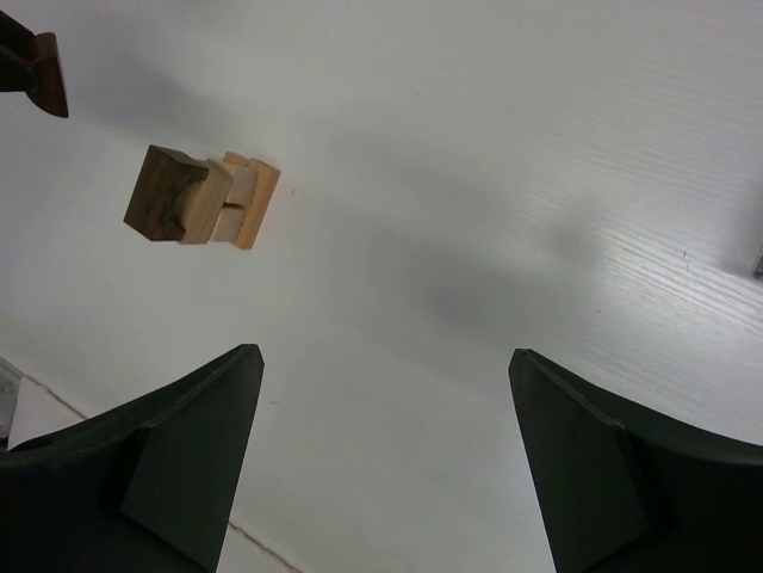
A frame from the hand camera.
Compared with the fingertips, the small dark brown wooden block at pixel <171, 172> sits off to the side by 0.142 m to the left.
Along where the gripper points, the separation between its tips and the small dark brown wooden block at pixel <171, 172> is 0.186 m.
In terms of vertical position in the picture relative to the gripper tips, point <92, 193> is further up.
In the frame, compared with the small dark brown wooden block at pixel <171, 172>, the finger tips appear lower.
